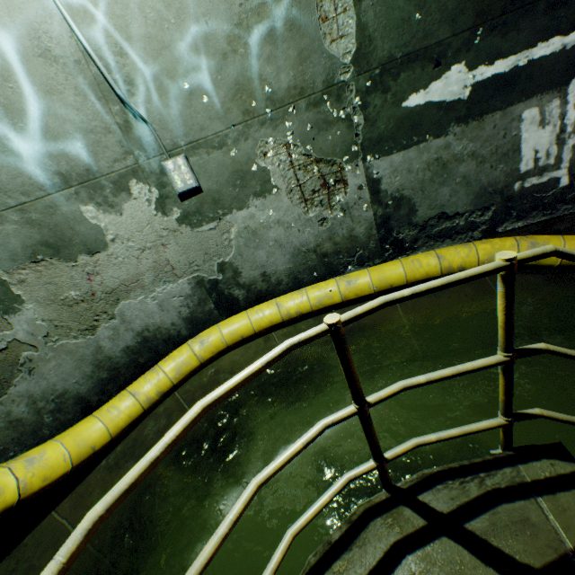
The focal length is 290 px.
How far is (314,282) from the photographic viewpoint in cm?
469

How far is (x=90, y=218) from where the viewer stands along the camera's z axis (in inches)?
133

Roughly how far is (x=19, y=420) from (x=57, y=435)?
45cm

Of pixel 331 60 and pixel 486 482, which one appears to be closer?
pixel 486 482

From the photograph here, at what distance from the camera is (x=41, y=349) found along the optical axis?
3.27 metres

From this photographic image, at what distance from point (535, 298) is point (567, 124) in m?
2.18

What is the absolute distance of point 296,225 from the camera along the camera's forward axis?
4.24 m

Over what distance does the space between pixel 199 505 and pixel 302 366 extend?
1.92m

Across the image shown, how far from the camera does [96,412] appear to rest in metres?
3.46

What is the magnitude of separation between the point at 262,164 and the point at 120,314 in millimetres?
2736

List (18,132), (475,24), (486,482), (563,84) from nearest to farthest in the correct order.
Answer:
1. (486,482)
2. (18,132)
3. (475,24)
4. (563,84)

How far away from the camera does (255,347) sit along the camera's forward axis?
446cm

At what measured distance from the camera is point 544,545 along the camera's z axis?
50.8 inches

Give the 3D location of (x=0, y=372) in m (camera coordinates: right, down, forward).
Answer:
(-2.99, 0.89, 3.00)

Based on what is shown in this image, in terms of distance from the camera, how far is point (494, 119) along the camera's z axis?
140 inches

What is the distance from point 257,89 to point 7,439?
15.4 ft

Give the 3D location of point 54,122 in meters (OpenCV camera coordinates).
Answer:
(-2.29, -1.62, 2.82)

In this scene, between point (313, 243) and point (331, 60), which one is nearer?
point (331, 60)

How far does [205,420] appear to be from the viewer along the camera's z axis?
3.74m

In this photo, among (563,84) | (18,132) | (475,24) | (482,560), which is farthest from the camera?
(563,84)

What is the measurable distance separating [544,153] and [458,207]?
3.70 feet

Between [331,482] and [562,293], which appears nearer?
[331,482]

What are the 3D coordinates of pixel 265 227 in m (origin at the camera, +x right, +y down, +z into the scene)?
(-0.32, -0.87, 4.20)
